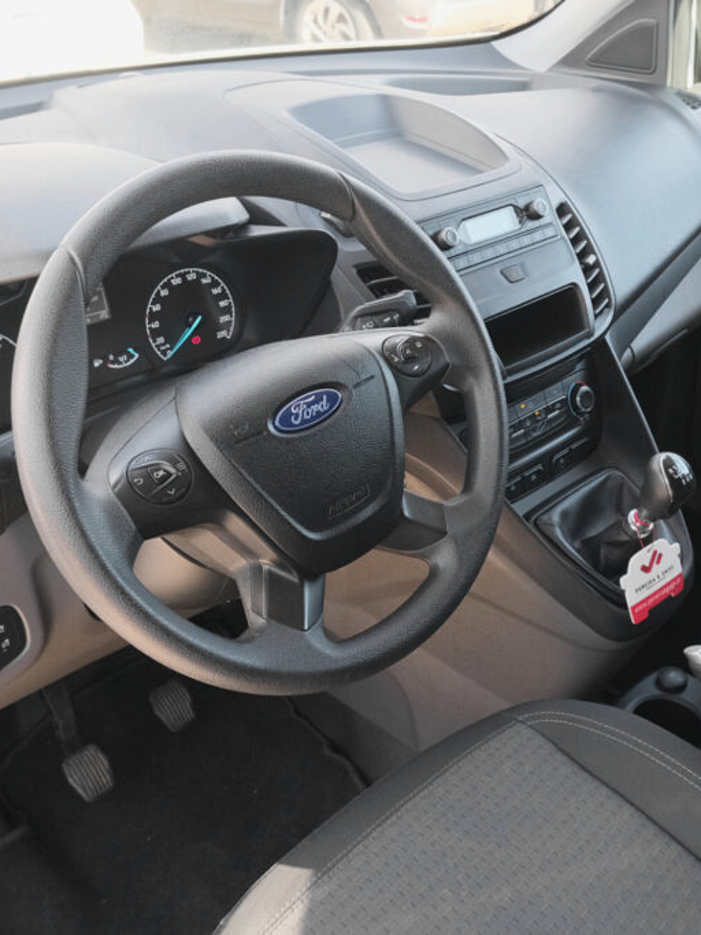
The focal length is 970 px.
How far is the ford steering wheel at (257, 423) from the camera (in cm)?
70.2
